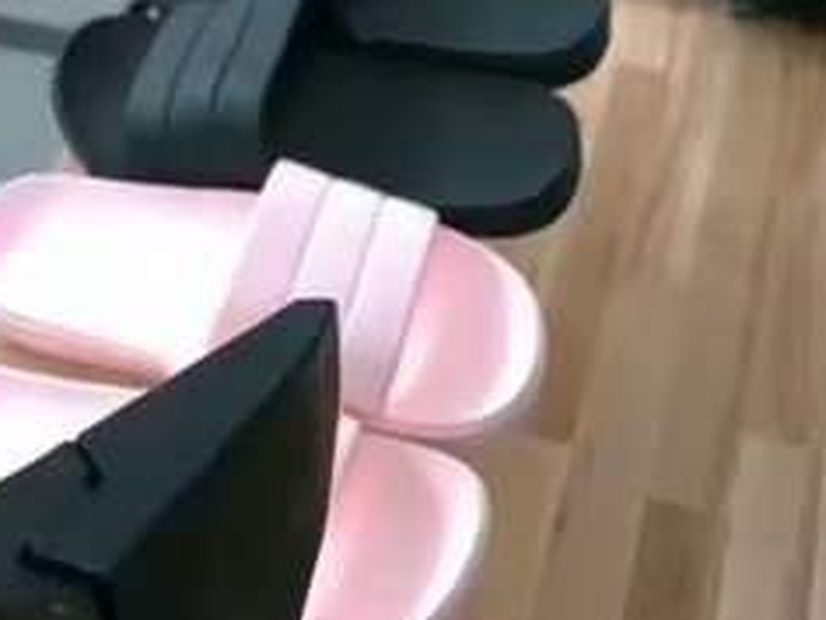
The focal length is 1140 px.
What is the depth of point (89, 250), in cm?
46.9
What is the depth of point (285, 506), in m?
0.086
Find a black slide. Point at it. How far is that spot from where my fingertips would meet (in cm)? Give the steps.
Where the fingertips would meet: at (623, 362), depth ≈ 11.0 cm
Black slide: at (211, 89), depth ≈ 50.3 cm
Forward = object depth - fingertip depth = 50.3 - 11.0 = 39.3 cm
Right of the fingertips ≈ -14.6 cm
Down from the fingertips ≈ -5.2 cm
Straight-line distance = √(forward² + right² + down²) = √(39.3² + (-14.6)² + (-5.2)²) = 42.2 cm
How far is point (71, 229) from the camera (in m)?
0.476
